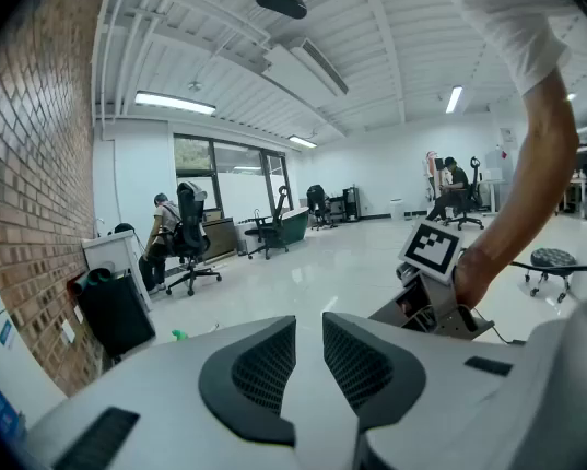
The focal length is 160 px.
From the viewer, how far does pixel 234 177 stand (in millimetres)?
3904

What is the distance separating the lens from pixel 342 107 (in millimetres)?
3123

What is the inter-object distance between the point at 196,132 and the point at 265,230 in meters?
2.643

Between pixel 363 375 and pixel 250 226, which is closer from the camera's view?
pixel 363 375

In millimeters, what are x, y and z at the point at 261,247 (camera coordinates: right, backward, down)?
(-543, -2811, 214)

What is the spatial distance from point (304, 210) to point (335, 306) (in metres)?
2.851

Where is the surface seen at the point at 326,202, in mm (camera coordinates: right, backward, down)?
(963, -4755, -960)

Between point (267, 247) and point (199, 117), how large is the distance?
3014mm

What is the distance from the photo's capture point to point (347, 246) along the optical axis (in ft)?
8.123

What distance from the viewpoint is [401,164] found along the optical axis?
3.764 meters

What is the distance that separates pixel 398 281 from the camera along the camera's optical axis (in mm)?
1140

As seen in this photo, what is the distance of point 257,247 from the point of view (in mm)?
3005

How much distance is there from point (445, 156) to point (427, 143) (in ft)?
1.937

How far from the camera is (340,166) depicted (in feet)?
15.494

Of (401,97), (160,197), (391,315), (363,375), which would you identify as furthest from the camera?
(401,97)

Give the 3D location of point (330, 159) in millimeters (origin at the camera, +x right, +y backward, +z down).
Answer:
(1147, -4849, -2413)

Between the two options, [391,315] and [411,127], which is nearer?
[391,315]

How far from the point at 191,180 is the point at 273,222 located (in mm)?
2027

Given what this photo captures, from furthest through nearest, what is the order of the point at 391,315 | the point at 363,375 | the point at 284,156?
1. the point at 284,156
2. the point at 391,315
3. the point at 363,375

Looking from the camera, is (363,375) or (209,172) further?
(209,172)

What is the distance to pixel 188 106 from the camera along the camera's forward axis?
74.24 inches

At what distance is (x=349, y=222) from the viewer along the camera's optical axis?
4.942 meters

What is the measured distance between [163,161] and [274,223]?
2305mm
